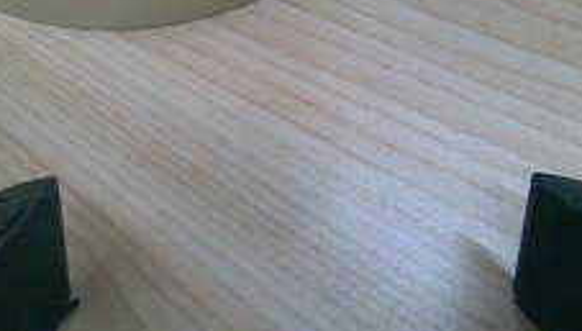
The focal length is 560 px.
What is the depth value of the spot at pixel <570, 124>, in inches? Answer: About 4.9 inches from the camera.
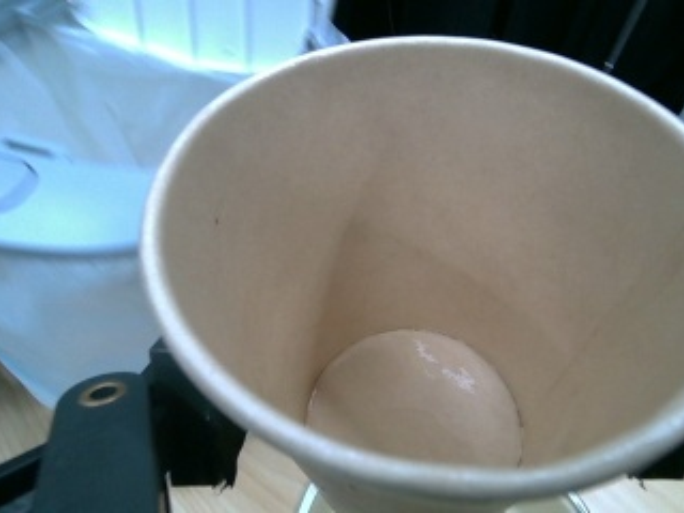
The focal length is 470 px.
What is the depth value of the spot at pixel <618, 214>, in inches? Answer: About 3.3 inches from the camera.
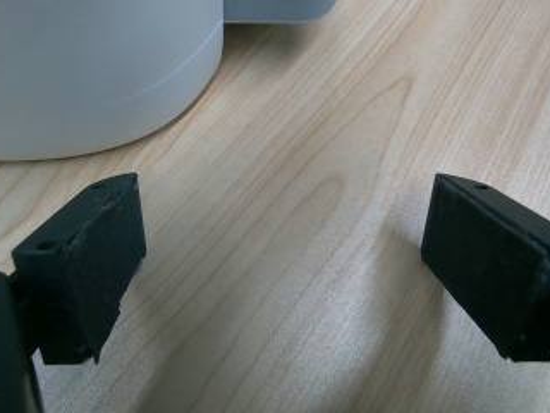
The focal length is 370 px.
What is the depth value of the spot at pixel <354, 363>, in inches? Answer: About 3.6 inches from the camera.
